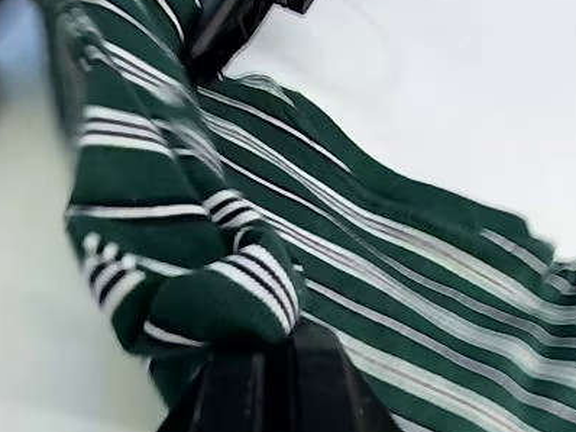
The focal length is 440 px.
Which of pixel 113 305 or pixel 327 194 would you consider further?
pixel 327 194

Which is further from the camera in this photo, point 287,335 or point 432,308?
point 432,308

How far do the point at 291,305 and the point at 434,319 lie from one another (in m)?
0.139

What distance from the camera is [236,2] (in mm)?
219

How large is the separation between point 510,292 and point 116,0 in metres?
0.218

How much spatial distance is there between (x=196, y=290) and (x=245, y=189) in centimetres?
12.6

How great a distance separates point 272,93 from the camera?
0.819ft

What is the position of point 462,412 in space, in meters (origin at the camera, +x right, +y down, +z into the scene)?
(0.072, 0.081, 0.172)

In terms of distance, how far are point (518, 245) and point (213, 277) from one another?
0.714 ft

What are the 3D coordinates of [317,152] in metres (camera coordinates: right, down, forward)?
(0.016, -0.033, 0.240)

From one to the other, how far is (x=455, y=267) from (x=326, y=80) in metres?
0.144

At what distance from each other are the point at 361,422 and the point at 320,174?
0.587 ft

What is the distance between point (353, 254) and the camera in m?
0.207

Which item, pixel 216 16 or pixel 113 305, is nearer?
pixel 113 305

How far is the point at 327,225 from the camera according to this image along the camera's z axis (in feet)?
0.692

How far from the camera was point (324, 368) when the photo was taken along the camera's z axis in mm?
68

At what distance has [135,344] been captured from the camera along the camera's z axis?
3.10 inches

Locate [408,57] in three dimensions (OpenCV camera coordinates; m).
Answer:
(0.089, -0.115, 0.342)

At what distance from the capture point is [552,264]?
0.252 meters

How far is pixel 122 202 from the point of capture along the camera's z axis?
0.338 feet

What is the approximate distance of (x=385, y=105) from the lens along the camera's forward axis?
0.979 ft
